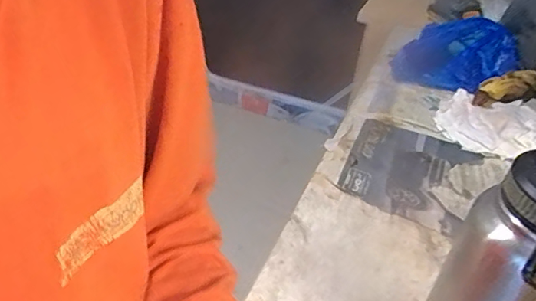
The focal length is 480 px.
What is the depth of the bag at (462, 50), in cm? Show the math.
Edges: (390, 66), (517, 48)
Physical size ≈ 23.8 cm
Size in pixels = √((517 - 390)² + (66 - 48)²) = 128 px
Distance = focal length · physical size / size in pixels = 480 · 23.8 / 128 = 89.2 cm
